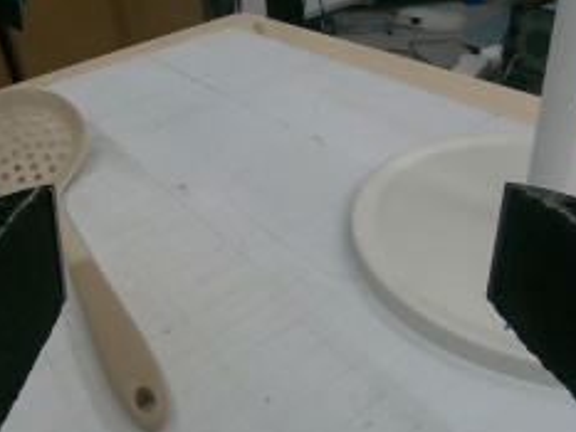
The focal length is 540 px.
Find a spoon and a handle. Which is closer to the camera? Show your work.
Spoon: at (21, 132), depth ≈ 46.0 cm
Handle: at (129, 369), depth ≈ 25.0 cm
Depths: 25.0 < 46.0
Closer to the camera: handle
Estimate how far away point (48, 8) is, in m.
1.579
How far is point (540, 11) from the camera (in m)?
1.457
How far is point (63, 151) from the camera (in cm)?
44.8
